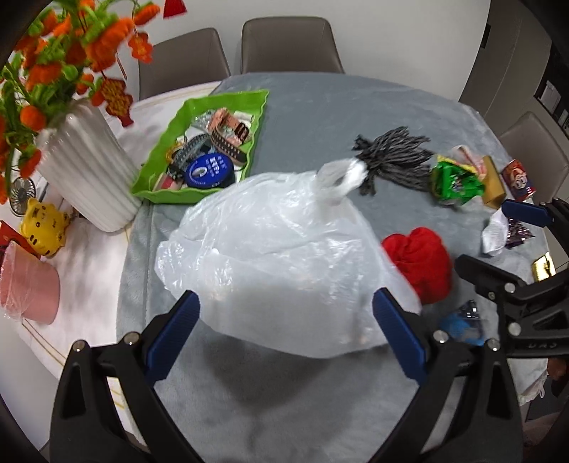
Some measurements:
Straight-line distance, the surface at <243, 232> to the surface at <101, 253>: 11.9 inches.
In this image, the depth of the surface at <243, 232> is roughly 5.8 inches.
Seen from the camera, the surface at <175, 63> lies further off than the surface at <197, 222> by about 18.0 inches.
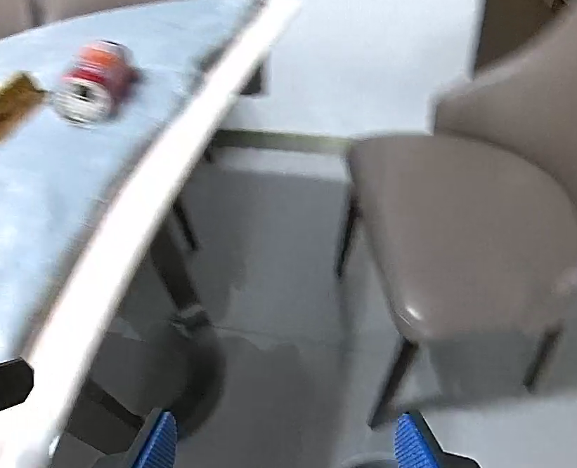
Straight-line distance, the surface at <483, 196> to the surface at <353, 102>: 28.8 inches.
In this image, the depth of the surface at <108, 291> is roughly 10.7 inches.
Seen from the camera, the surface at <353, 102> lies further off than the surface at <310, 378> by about 13.8 inches.
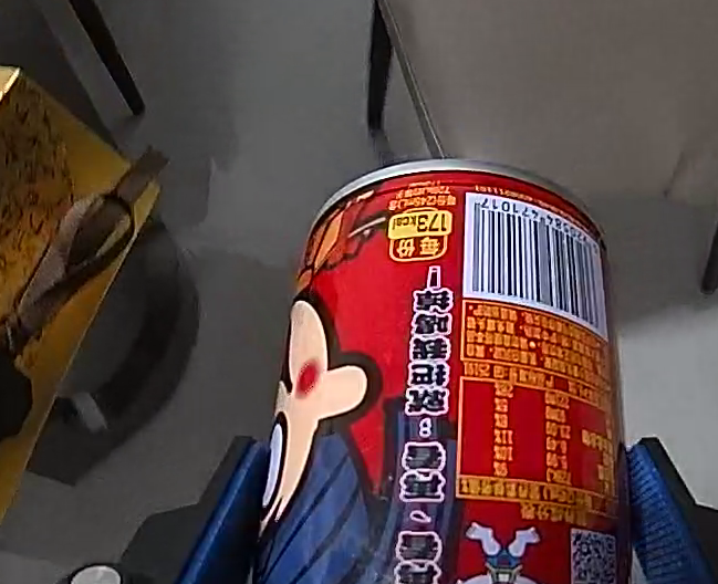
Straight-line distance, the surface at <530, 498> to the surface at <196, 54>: 50.3 inches.
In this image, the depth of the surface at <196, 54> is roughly 48.2 inches.
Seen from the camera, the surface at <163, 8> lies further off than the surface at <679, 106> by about 29.4 inches.
